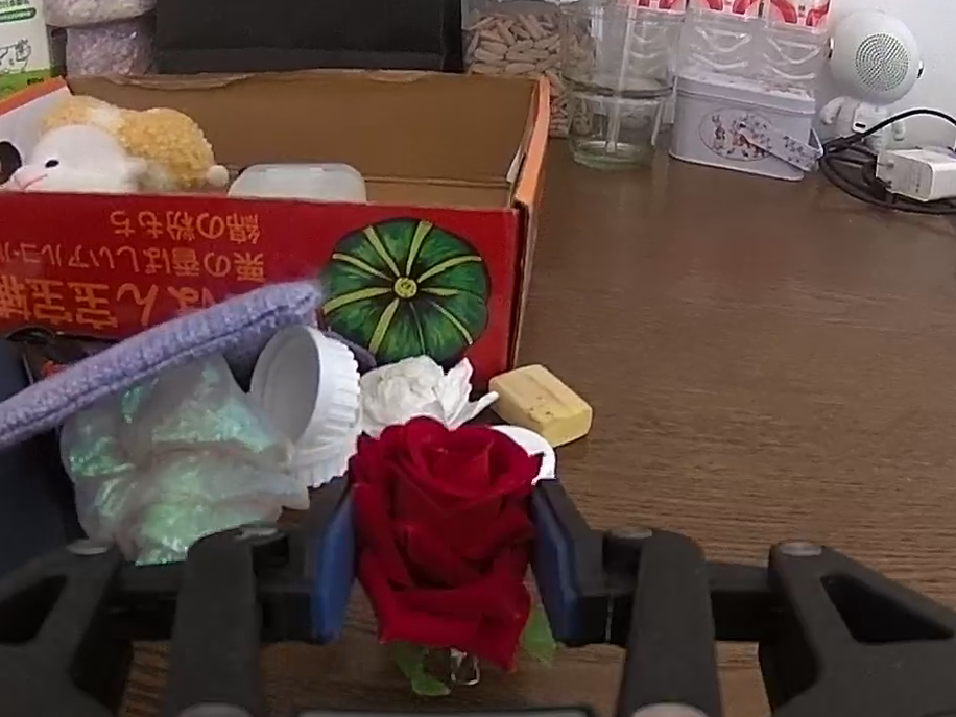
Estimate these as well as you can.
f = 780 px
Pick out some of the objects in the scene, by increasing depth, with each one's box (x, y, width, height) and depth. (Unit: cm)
1. iridescent plastic bag: [61, 357, 247, 207], 17.6 cm
2. yellow sponge: [489, 365, 104, 83], 25.7 cm
3. plush toy: [2, 124, 145, 69], 33.3 cm
4. plush toy: [43, 97, 186, 95], 40.2 cm
5. glass cup: [561, 3, 122, 166], 53.2 cm

